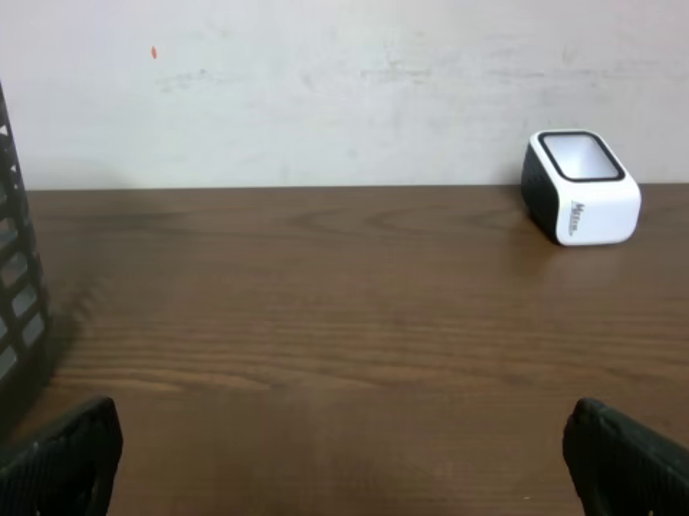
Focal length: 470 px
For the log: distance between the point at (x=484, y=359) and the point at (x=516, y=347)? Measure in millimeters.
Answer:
30 millimeters
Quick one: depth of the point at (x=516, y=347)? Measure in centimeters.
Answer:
35.5 centimeters
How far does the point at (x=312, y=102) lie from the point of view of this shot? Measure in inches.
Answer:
22.0 inches
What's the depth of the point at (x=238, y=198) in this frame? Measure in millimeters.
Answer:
582 millimeters
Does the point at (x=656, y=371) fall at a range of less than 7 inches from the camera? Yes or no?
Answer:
no
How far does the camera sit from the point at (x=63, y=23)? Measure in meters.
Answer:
0.509 meters
